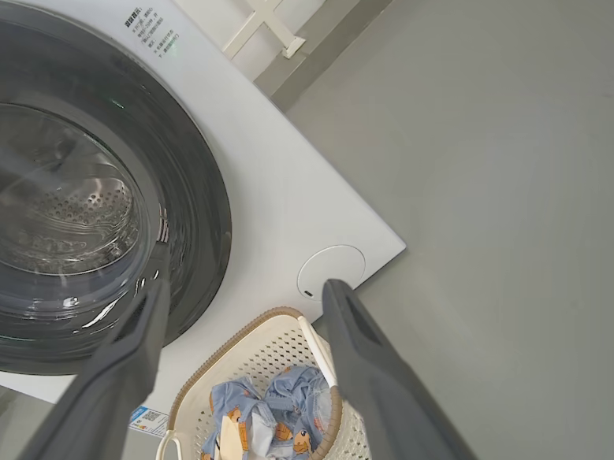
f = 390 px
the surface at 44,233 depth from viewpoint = 0.457 meters
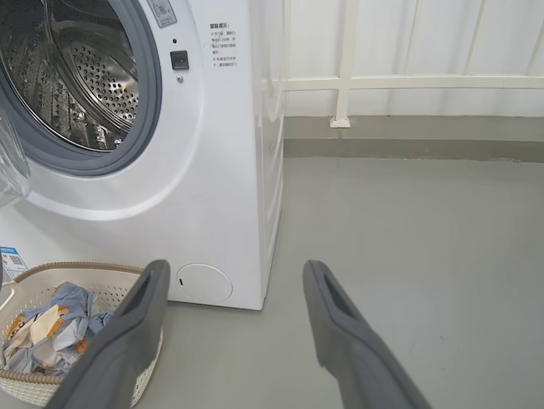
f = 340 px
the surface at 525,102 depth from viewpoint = 1.232 meters
